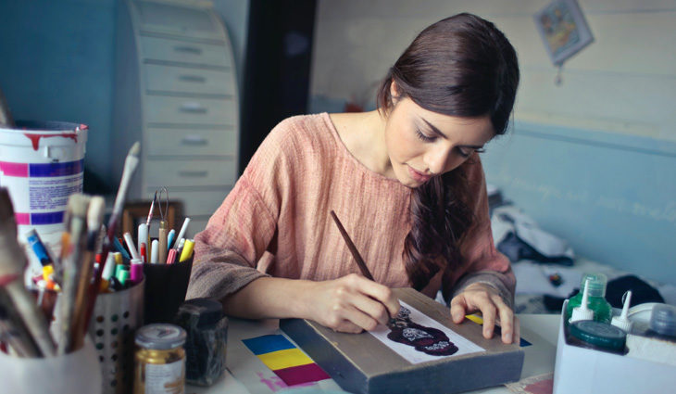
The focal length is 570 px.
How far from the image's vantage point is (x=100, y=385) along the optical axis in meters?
0.57

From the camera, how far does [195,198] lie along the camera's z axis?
10.7 ft

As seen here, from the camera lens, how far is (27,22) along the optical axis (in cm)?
305

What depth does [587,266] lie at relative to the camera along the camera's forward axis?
2229 millimetres

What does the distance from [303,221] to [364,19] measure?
2215 mm

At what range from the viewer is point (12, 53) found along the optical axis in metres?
3.04

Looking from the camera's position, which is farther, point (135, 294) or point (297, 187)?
point (297, 187)

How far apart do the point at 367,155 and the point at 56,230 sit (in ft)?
2.28

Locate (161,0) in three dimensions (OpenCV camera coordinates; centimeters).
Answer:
(-99, -110, 320)

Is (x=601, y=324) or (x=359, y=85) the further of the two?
(x=359, y=85)

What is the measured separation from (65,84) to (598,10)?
9.09 ft

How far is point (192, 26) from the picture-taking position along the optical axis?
320 centimetres

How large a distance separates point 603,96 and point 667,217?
537 millimetres

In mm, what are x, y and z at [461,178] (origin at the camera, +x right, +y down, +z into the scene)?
(288, -43, 1326)

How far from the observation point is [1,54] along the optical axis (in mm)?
3012

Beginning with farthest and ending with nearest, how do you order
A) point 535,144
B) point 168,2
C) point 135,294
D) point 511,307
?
point 168,2
point 535,144
point 511,307
point 135,294

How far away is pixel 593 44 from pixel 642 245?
0.84m

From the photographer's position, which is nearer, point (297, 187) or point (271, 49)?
point (297, 187)

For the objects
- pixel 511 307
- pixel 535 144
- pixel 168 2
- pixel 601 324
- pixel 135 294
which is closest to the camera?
pixel 135 294

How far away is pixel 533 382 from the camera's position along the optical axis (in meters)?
0.88

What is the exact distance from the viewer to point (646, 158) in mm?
2182

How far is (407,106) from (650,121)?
5.11ft

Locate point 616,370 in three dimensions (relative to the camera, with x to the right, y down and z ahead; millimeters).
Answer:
(376, 234, 768)
